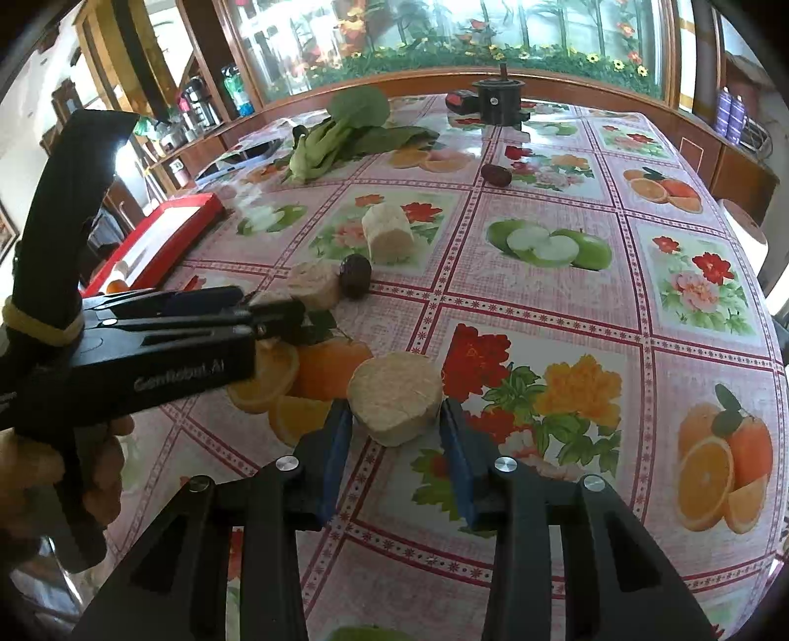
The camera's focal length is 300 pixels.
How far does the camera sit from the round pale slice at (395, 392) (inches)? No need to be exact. I'd estimate 4 in.
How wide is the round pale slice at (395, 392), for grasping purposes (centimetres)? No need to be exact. That'd be about 3 cm.
